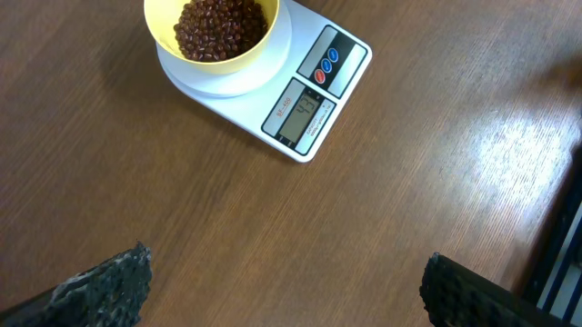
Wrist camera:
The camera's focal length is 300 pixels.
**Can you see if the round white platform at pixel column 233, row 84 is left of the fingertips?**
yes

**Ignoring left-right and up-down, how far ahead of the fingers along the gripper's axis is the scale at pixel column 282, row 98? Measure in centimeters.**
24.0 cm or so.

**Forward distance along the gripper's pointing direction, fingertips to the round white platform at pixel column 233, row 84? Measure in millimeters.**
233 mm or so.

